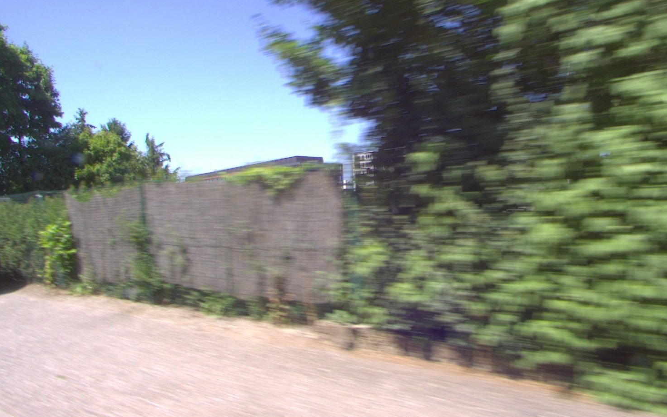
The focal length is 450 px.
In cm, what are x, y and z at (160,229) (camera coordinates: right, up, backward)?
(-250, -29, -659)

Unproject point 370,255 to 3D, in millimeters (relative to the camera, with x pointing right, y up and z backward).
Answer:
(347, -412, -4041)

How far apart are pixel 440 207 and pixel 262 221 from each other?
2455mm

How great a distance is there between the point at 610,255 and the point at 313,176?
144 inches

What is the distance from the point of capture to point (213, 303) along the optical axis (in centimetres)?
586

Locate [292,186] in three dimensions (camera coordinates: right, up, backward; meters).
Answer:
(-0.45, 0.24, -5.06)

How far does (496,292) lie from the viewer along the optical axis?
3461 mm

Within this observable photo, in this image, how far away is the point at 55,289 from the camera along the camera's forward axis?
28.2 feet

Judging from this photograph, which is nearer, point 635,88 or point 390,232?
point 635,88

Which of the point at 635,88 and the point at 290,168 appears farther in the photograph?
the point at 290,168

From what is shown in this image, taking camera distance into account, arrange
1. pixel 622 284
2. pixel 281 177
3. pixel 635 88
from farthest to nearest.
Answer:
pixel 281 177 → pixel 622 284 → pixel 635 88

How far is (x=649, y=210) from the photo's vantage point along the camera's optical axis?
2.93 m

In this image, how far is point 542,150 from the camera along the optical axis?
325 centimetres

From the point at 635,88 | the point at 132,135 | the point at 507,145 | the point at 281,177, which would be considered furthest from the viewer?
the point at 132,135

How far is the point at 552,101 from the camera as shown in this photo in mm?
3462

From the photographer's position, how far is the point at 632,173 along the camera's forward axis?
2.74m

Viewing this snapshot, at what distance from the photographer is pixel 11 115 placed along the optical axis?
28.6 meters

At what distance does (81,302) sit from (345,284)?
5049 millimetres

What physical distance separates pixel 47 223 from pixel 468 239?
26.8 ft

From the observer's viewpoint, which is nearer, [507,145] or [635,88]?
[635,88]

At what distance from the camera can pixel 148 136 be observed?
51439 mm

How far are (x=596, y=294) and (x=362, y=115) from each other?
7.52 ft

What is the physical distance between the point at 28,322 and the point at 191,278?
239cm
